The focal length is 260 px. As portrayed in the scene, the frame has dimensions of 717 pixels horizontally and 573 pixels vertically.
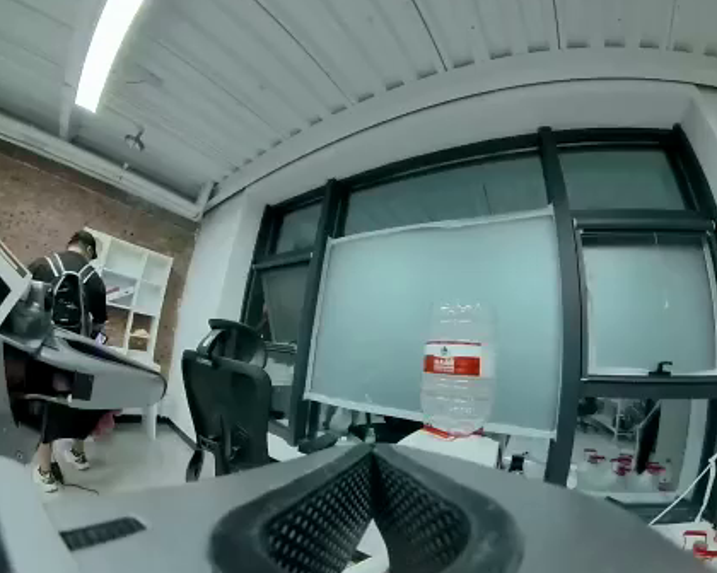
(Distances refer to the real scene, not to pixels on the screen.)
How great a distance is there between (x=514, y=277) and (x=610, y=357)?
2.023 ft

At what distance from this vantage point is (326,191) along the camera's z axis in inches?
82.40

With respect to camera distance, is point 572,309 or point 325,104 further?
point 325,104

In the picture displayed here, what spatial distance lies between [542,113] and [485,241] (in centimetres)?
88.5

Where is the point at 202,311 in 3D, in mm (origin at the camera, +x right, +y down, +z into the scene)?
(-1493, 213, 2264)

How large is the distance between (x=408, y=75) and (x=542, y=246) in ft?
4.459

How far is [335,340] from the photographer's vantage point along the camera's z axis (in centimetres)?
172.1

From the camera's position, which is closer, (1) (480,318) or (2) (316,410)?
(1) (480,318)

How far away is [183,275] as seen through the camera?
8.960 ft

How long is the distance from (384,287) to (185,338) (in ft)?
7.000

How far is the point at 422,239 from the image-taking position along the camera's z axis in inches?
62.41

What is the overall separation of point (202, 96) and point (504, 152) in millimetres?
2176

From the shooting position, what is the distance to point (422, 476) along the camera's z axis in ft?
0.233

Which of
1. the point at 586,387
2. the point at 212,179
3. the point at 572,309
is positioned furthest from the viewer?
the point at 212,179

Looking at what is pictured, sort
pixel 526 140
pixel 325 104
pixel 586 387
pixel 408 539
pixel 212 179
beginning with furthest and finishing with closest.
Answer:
pixel 212 179 → pixel 325 104 → pixel 526 140 → pixel 586 387 → pixel 408 539

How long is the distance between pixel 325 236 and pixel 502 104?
4.904 feet

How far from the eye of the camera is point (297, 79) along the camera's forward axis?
4.898 feet

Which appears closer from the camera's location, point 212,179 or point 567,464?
point 567,464

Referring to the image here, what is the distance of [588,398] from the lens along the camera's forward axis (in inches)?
32.67

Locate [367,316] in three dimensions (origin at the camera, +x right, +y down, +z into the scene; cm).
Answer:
(5.9, 19.2, 163.8)

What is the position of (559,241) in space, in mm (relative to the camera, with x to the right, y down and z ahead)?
(999, -249, 1076)

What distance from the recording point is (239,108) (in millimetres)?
1714

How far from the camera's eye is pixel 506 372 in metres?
1.105
